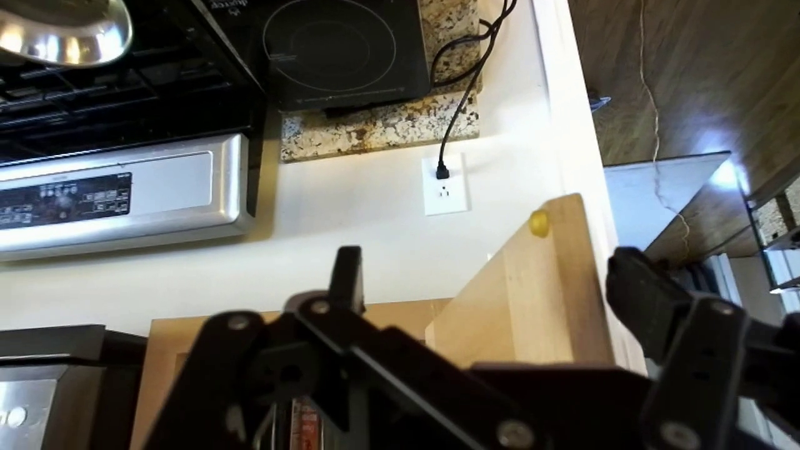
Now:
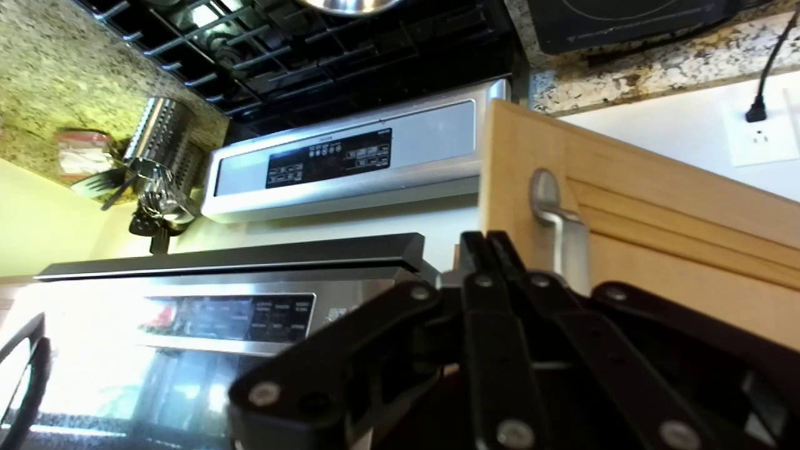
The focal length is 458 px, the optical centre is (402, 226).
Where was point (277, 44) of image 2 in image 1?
out of view
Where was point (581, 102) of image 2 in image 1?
[320, 150]
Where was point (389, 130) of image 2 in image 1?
[128, 174]
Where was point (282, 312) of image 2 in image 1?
out of view
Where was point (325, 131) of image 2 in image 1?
[59, 170]
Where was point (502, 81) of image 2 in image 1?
[239, 135]
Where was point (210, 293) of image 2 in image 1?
out of view
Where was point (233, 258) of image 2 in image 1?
out of view
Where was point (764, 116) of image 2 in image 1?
[447, 175]
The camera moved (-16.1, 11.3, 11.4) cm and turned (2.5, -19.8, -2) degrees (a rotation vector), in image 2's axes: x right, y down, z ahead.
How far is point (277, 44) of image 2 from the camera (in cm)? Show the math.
In image 1: out of view, so can't triangulate
Depth ≈ 91.3 cm
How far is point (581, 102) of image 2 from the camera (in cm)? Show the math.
In image 1: (320, 150)
Lens distortion: small
With the camera's turn undone = (320, 150) rotated by (-2.5, 19.8, 2) degrees = (482, 171)
Parallax in x = 482 - 581 = -99 px
Pixels from centre = 482 - 402 = 80 px
Depth = (focal length * move right - pixels from centre * move ahead) / parallax = (458 * (-16.1) - 80 * 11.4) / (-99) = (-7373.8 - 912) / (-99) = -8285.8 / (-99) = 83.7 cm
